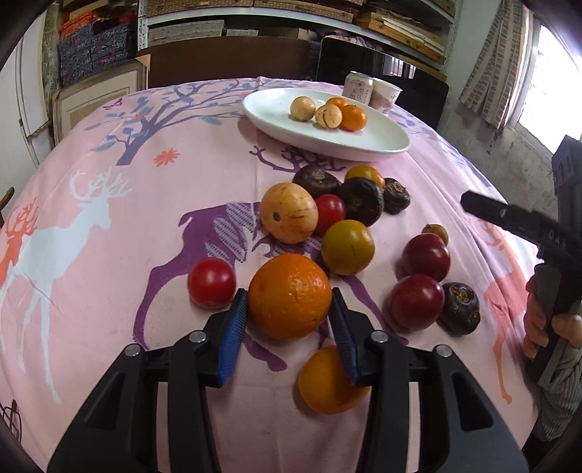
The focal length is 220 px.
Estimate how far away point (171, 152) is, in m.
0.225
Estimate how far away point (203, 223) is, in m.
0.167
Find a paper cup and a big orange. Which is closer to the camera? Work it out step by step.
Paper cup: at (385, 94), depth: about 38.7 cm
Big orange: at (290, 291), depth: about 10.4 cm
Comparison: 10.4 < 38.7
Answer: big orange
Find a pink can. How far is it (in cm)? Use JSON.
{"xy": [358, 86], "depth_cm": 37.6}
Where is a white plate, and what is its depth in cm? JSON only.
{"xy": [381, 138], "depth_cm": 31.3}
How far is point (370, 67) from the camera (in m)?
1.916
